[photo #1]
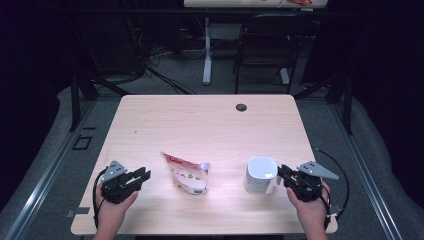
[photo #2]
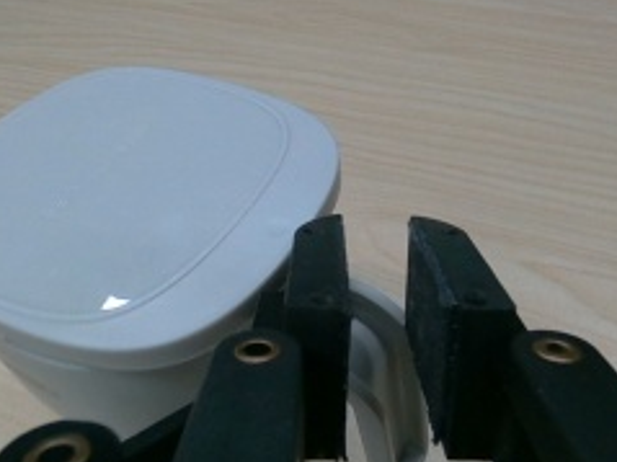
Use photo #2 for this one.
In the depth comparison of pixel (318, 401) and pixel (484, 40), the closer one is pixel (318, 401).
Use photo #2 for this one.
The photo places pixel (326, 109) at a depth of 31.9 cm.
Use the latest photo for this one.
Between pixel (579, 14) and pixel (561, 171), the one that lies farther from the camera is pixel (579, 14).
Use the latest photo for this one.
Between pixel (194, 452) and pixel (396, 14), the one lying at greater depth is pixel (396, 14).
